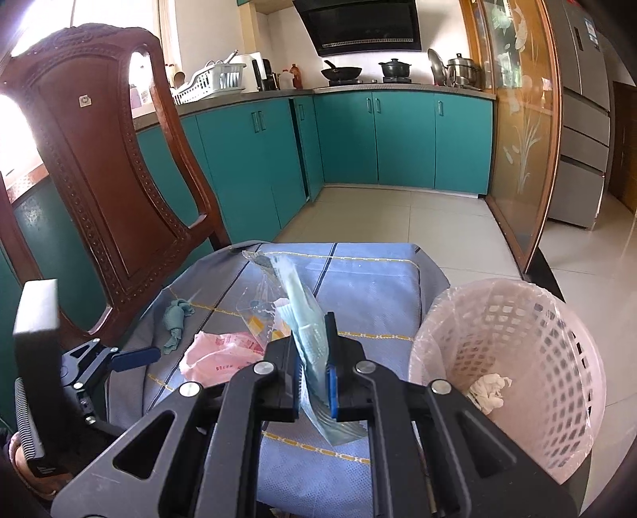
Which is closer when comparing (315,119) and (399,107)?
(399,107)

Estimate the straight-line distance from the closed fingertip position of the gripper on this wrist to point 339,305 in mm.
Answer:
217

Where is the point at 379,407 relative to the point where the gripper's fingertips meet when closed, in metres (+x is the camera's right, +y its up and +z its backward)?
(0.016, -0.004, 0.073)

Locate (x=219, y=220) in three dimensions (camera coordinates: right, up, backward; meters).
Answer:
(-0.206, 0.080, -0.494)

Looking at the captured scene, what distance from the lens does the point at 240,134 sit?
89.0cm

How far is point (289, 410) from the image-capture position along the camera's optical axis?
63mm

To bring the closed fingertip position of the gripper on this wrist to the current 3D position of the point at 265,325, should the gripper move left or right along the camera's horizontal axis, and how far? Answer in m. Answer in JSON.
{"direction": "left", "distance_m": 0.035}

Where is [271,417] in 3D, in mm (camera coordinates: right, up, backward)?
(-14, -50, -64)

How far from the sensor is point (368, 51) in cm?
142.6

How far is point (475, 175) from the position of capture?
4.532 ft

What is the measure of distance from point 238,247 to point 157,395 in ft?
1.105

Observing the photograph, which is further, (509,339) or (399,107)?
(399,107)

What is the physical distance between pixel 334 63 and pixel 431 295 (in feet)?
6.869

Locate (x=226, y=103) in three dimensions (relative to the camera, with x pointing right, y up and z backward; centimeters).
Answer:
(-34.2, 59.4, -75.7)

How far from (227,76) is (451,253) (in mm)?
1323

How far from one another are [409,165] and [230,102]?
1241 mm

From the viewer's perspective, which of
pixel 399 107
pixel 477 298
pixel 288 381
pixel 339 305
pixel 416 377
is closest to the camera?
pixel 288 381

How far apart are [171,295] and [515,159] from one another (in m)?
1.555

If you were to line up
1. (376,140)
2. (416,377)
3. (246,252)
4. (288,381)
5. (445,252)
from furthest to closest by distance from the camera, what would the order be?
1. (376,140)
2. (445,252)
3. (246,252)
4. (416,377)
5. (288,381)

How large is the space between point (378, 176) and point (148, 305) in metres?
1.663

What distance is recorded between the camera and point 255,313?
16.3cm

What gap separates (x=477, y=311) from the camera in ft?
0.852

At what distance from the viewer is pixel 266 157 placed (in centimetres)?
109.0

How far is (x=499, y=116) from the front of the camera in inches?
40.67

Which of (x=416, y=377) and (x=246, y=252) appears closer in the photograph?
(x=416, y=377)

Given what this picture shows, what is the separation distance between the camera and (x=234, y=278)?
1.423 ft

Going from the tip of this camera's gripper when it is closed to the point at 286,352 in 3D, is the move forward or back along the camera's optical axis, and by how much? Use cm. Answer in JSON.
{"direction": "back", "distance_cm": 3.9}
